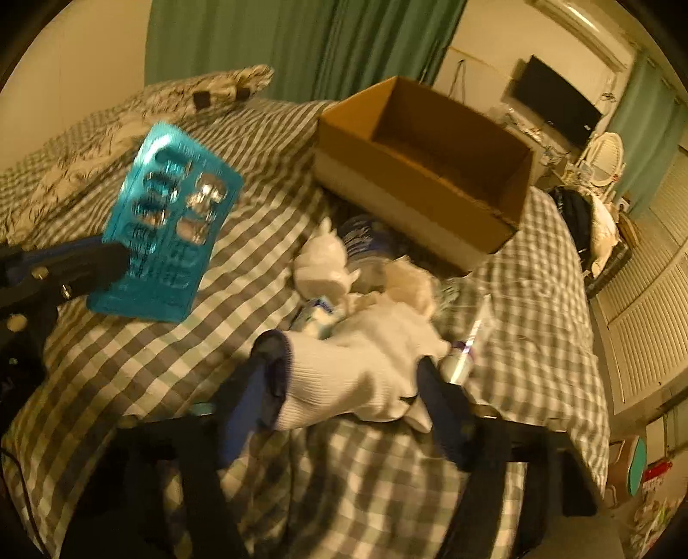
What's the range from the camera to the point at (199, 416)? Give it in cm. Roughly 6.6 cm.
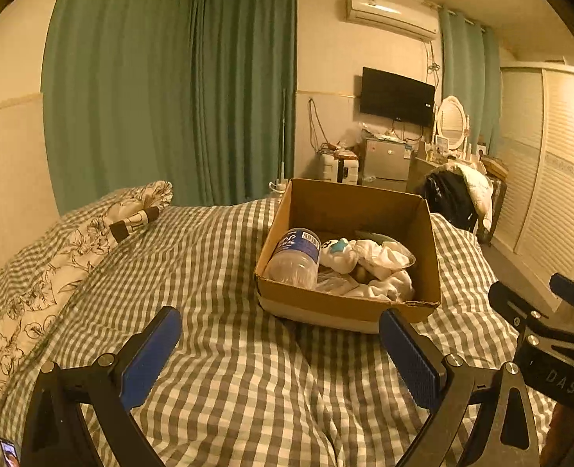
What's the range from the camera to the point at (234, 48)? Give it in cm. Roughly 162.4 cm.
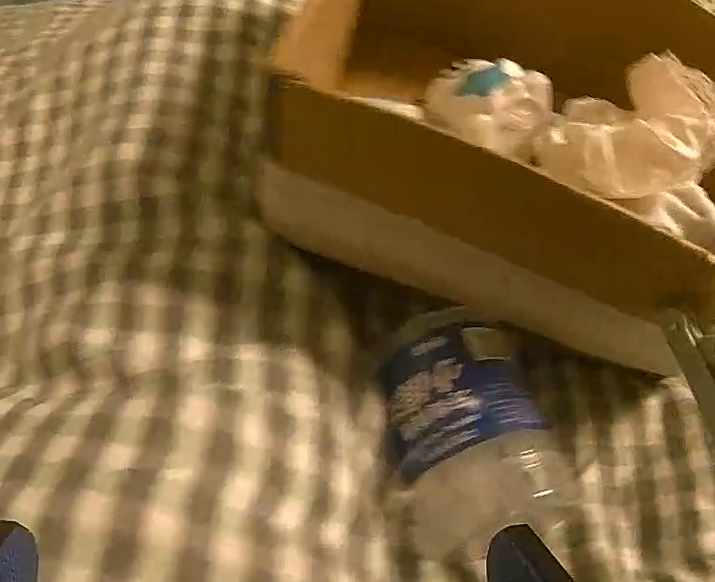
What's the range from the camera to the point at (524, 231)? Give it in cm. Roughly 17.2 cm.
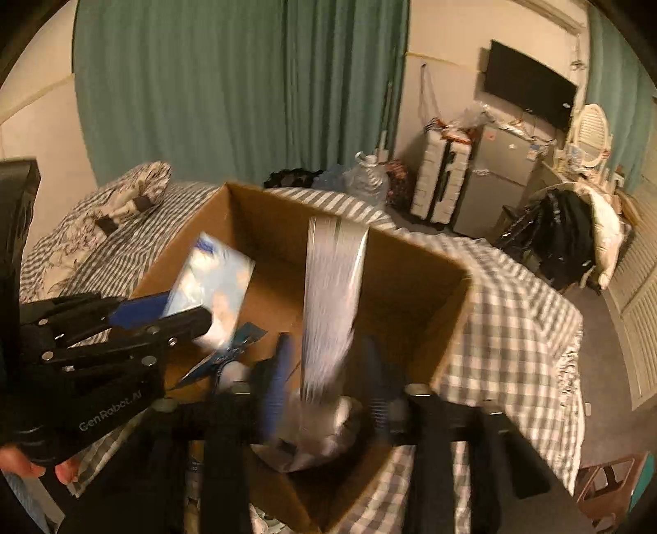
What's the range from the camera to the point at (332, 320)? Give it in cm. Roughly 10.6 cm.
